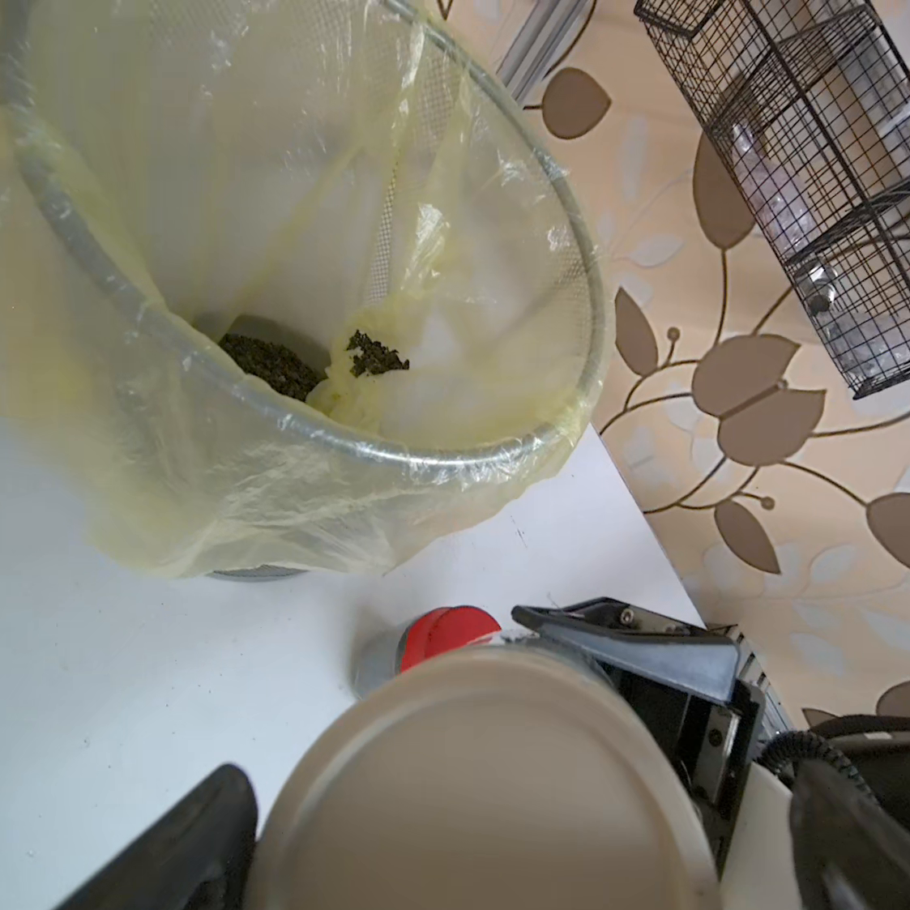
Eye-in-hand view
Estimate how far from the lens the beige lid located at 484,832 is. Use inches. Roughly is fine. Use a full sentence.
Answer: The range from the camera to the beige lid located at 484,832 is 3 inches.
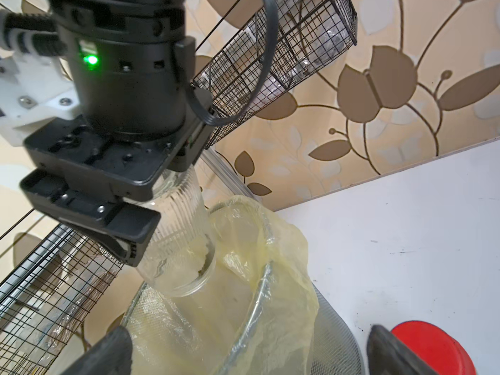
Estimate how far from the lens the lid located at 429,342 is. Use inches. Roughly is fine. Use a full sentence.
Answer: The range from the camera to the lid is 9 inches.
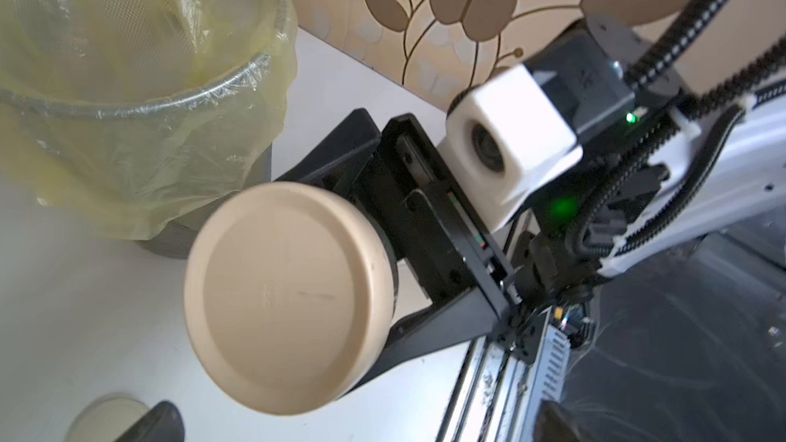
Estimate how far from the lens the beige lid located at 290,292 is. Use inches. Roughly is fine. Use a full sentence.
Answer: The range from the camera to the beige lid located at 290,292 is 5 inches.
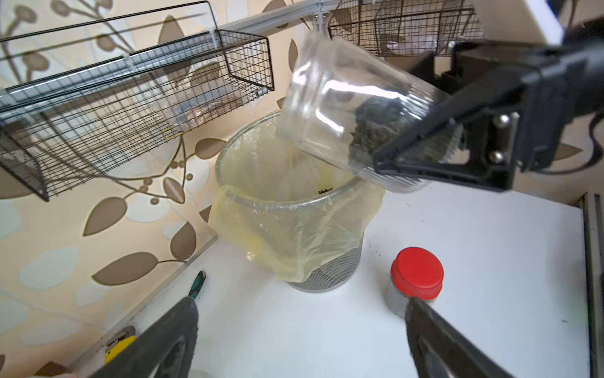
Estimate how far from the lens the red-lidded jar is. Use inches. Roughly is fine. Use a full sentence.
Answer: The range from the camera to the red-lidded jar is 12 inches.
